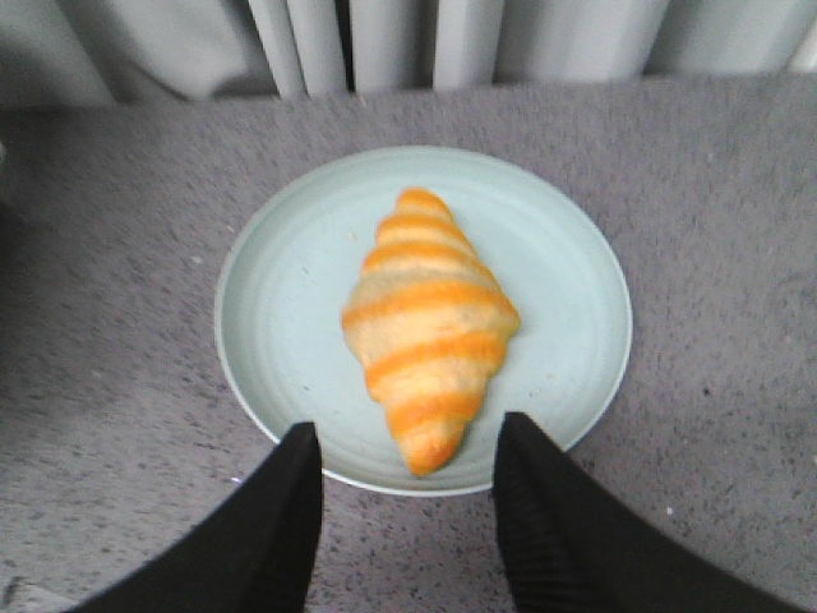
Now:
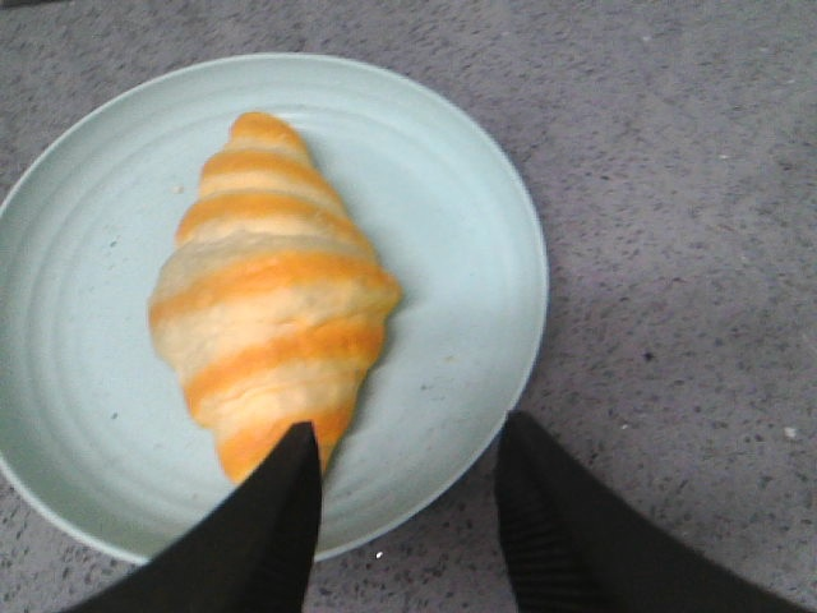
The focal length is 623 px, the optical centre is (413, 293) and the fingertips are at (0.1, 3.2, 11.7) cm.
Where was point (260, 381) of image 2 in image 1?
[427, 368]
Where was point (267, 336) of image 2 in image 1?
[434, 337]
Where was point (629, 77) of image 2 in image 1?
[696, 184]
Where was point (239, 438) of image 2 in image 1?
[408, 405]
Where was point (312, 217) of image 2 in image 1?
[465, 262]
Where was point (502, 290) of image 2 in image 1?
[593, 331]
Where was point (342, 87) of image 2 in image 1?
[477, 175]
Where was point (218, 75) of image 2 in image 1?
[387, 160]
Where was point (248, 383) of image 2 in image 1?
[418, 368]
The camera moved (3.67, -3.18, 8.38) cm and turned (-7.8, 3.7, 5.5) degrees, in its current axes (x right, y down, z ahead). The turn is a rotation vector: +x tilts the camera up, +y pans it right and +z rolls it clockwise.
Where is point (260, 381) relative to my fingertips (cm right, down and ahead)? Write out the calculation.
Same point in image 1: (427, 368)
Lens distortion: small
With the camera's turn undone = (427, 368) rotated by (7.8, -3.7, -5.5) degrees = (390, 283)
Disparity in x = 390 - 260 = 130 px
Pixels from centre = 390 - 413 = -23 px
Depth = (focal length * move right - pixels from centre * move ahead) / disparity = (623 * 3.67 - (-23) * 8.38) / 130 = (2286.41 - (-192.74)) / 130 = 2479.15 / 130 = 19.1 cm
Right of the camera = (x - centre x) * depth / focal length = (260 - 413) * 19.1 / 623 = -4.7 cm
Down from the camera = (y - centre y) * depth / focal length = (381 - 293) * 19.1 / 623 = 2.7 cm
From the fingertips = (right, down, depth) - fingertips = (-4.7, 2.7, 19.1) - (0.1, 3.2, 11.7) = (-4.8, -0.5, 7.4) cm
Between the fingers? no
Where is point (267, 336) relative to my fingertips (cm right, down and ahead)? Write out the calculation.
Same point in image 1: (434, 337)
Lens distortion: small
With the camera's turn undone = (434, 337) rotated by (7.8, -3.7, -5.5) degrees = (394, 252)
Disparity in x = 394 - 267 = 127 px
Pixels from centre = 394 - 413 = -19 px
Depth = (focal length * move right - pixels from centre * move ahead) / disparity = (623 * 3.67 - (-19) * 8.38) / 127 = (2286.41 - (-159.22)) / 127 = 2445.63 / 127 = 19.3 cm
Right of the camera = (x - centre x) * depth / focal length = (267 - 413) * 19.3 / 623 = -4.5 cm
Down from the camera = (y - centre y) * depth / focal length = (336 - 293) * 19.3 / 623 = 1.3 cm
From the fingertips = (right, down, depth) - fingertips = (-4.5, 1.3, 19.3) - (0.1, 3.2, 11.7) = (-4.6, -1.9, 7.6) cm
Between the fingers? no
